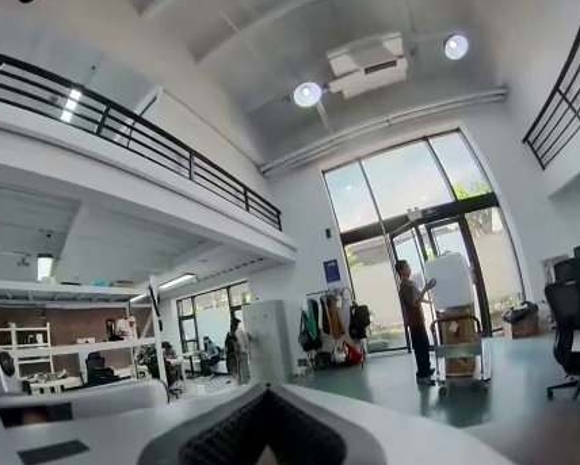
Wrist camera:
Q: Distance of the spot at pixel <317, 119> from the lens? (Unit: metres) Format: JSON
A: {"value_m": 5.19}
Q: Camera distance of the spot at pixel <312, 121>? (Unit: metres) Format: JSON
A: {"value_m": 5.26}
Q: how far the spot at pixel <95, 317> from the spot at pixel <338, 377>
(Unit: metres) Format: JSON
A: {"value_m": 6.64}
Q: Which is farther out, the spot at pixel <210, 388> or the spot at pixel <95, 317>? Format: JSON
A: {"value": "spot at pixel <95, 317>"}
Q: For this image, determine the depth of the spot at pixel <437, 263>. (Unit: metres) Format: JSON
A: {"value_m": 2.23}
